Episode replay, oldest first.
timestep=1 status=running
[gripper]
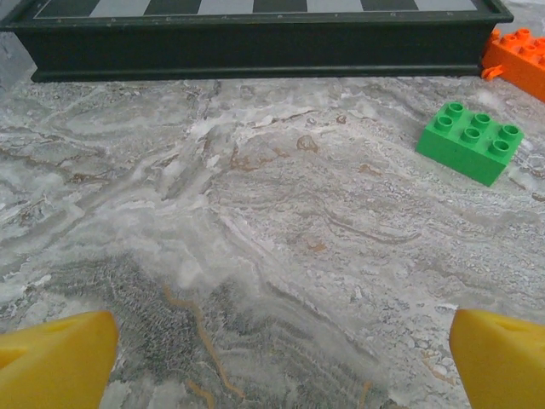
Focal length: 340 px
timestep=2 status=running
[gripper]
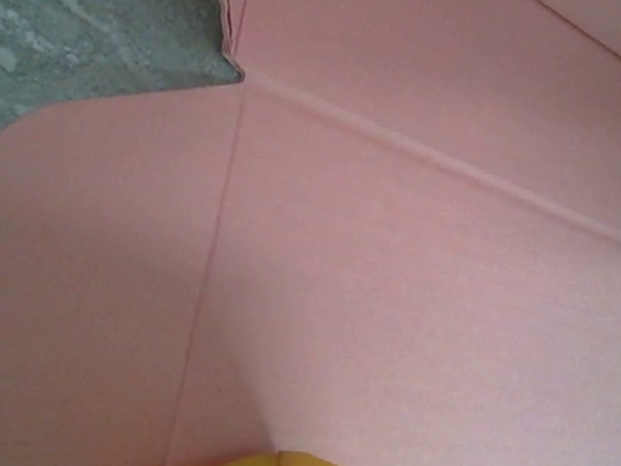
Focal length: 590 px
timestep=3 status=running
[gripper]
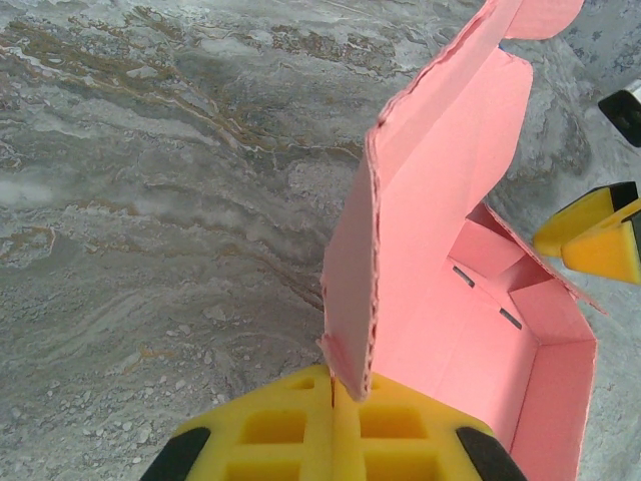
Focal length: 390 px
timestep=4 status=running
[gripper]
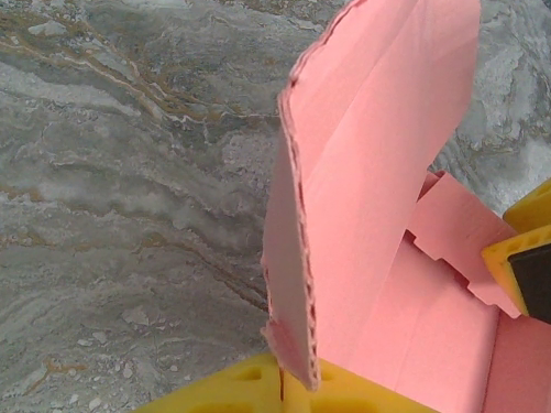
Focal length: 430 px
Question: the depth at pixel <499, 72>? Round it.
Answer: 16 in

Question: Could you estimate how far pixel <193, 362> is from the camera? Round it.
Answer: 7 in

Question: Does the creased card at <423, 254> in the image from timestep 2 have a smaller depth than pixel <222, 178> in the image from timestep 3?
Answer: yes

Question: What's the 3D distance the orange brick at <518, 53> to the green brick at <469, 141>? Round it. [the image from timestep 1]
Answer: 4 in

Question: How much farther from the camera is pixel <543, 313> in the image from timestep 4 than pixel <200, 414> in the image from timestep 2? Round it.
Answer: 5 in

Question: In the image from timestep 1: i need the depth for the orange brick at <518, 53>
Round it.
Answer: 9 in

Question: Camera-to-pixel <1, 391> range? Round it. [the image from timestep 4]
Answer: 6 in

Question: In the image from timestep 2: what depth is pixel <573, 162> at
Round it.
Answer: 5 in

